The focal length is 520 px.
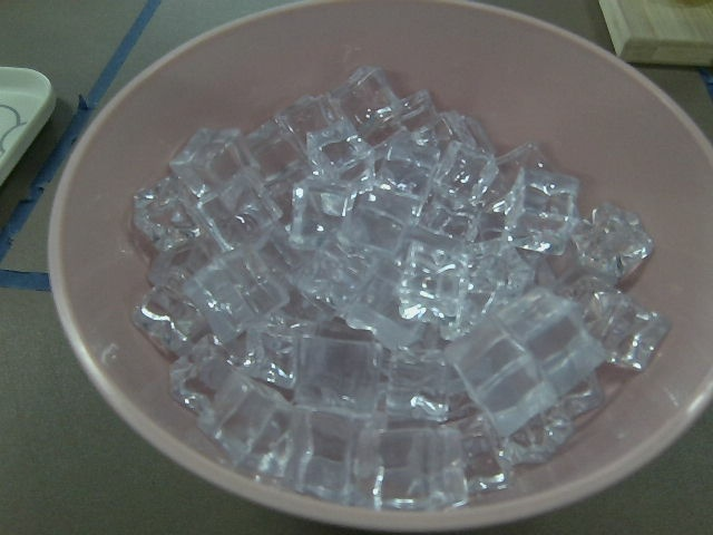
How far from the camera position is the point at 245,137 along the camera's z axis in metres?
0.214

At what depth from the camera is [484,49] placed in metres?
0.214

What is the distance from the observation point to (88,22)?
383 mm

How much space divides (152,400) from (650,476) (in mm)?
187

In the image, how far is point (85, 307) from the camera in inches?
5.74

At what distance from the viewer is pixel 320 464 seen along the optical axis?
0.491ft

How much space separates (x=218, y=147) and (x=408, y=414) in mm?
124

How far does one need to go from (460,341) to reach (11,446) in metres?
0.183

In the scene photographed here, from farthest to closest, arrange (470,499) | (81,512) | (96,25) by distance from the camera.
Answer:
(96,25) → (81,512) → (470,499)

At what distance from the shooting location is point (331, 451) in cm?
15.2

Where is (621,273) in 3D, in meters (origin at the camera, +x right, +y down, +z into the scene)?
(0.097, 0.001, 0.190)

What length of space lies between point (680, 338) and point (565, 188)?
0.068 metres

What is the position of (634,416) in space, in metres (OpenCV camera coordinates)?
(0.077, 0.041, 0.144)

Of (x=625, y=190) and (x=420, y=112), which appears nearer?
(x=625, y=190)

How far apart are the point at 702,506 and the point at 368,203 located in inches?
6.78

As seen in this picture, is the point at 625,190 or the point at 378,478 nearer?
the point at 378,478

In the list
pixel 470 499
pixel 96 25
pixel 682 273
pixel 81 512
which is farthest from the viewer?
pixel 96 25

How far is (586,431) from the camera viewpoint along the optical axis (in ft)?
0.503

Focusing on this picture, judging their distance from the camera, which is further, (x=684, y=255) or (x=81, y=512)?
(x=81, y=512)

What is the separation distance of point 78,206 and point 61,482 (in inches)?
4.36

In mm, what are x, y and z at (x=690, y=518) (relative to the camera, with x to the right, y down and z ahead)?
(125, 93, 193)

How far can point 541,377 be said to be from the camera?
156mm

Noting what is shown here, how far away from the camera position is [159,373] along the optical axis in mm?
160
